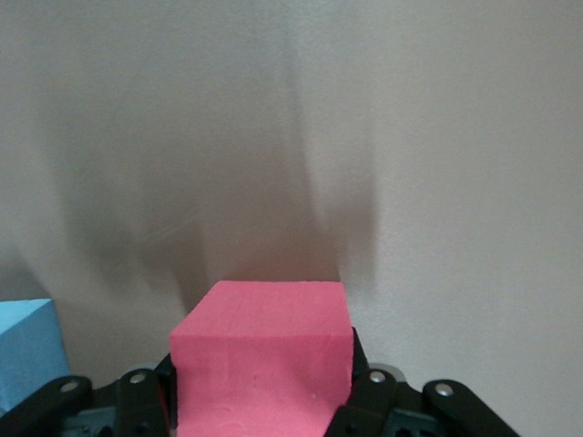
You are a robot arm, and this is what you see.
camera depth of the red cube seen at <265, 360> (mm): 111
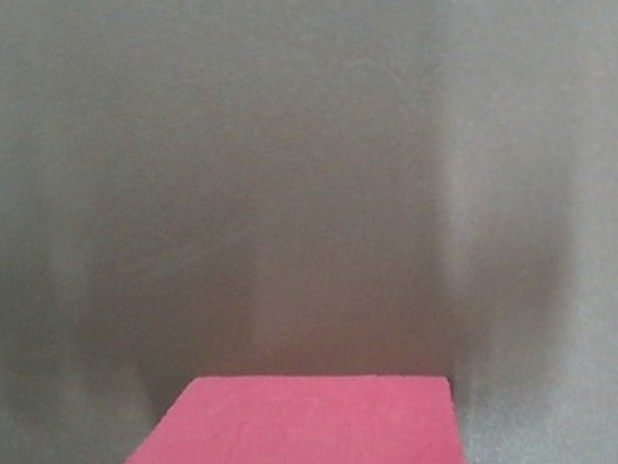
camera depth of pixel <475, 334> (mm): 161
